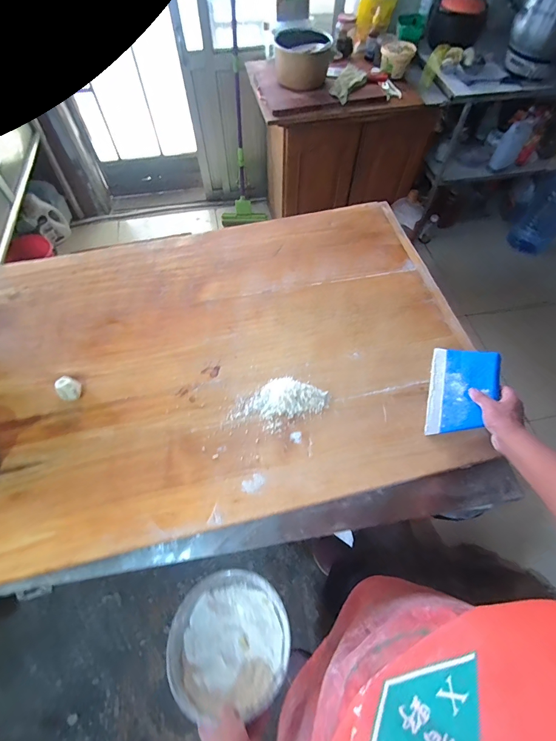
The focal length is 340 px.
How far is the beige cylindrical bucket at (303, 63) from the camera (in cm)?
135.7
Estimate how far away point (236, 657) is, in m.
0.559
